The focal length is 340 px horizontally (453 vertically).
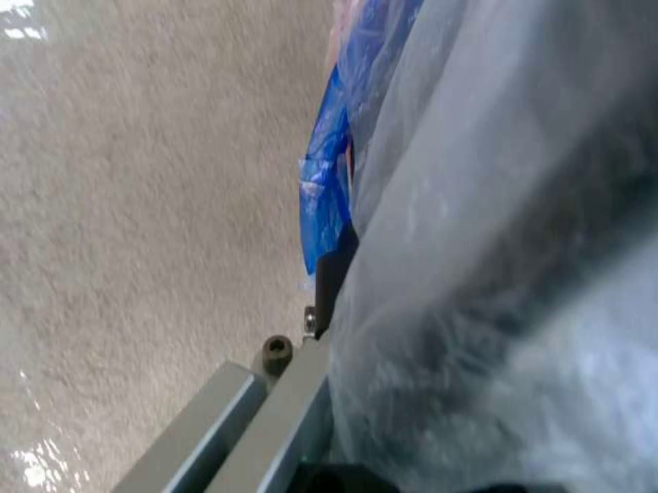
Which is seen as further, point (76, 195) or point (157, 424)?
point (157, 424)

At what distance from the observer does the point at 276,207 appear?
0.337 metres

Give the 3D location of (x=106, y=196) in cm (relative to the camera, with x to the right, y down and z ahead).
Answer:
(-19.3, -3.3, 28.8)

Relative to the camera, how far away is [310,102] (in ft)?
1.104

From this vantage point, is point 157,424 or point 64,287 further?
point 157,424

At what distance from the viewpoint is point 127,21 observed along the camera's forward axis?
27.9 centimetres

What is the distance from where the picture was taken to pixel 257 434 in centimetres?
7.0

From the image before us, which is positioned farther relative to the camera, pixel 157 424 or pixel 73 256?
pixel 157 424

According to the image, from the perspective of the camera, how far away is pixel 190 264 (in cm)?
31.7

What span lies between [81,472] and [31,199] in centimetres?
19.2

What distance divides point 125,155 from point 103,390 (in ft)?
0.539

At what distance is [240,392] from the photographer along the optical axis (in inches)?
3.08

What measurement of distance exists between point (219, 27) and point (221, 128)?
0.067 meters

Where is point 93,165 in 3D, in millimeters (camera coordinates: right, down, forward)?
(-201, -52, 283)

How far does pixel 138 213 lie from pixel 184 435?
0.273 m

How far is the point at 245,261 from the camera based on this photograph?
33.3 cm

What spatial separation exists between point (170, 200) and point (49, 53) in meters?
0.124

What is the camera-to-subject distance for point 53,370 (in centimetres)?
29.2

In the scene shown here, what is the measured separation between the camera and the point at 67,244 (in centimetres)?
28.4

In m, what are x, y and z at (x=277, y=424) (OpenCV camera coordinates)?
(-0.011, 0.029, 0.071)

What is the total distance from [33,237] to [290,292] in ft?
0.738
